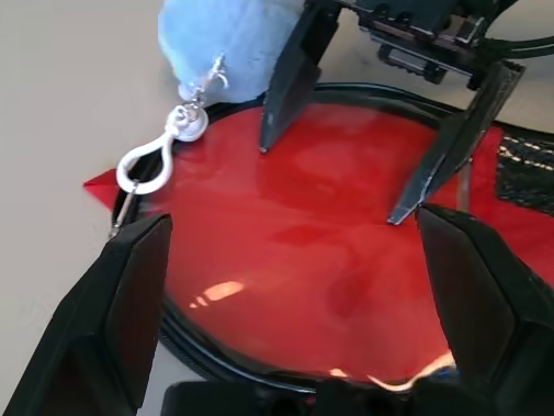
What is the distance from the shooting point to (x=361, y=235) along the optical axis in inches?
8.42

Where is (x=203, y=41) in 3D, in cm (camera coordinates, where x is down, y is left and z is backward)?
(-9.6, 4.2, -24.7)

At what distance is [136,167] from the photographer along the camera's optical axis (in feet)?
0.809

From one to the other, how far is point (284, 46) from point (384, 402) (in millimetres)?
212

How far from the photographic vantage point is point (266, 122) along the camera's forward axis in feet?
0.796

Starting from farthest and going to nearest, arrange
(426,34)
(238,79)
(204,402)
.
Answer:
1. (238,79)
2. (426,34)
3. (204,402)

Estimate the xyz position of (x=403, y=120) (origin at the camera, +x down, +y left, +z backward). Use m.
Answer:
(-0.050, -0.072, -0.249)

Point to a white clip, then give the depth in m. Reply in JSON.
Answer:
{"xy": [148, 158], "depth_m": 0.251}

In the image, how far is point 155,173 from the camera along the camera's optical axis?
24.4cm

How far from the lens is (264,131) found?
24.3 centimetres

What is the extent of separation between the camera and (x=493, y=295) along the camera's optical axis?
0.278 ft

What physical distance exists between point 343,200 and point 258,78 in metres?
0.093

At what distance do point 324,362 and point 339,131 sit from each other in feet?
0.427

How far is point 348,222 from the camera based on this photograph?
218 millimetres

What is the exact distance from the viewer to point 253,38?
24.6cm

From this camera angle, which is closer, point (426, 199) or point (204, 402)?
point (204, 402)

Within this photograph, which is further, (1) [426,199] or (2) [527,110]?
(2) [527,110]

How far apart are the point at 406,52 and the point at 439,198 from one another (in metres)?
0.073

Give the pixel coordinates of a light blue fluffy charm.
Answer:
(232,10)
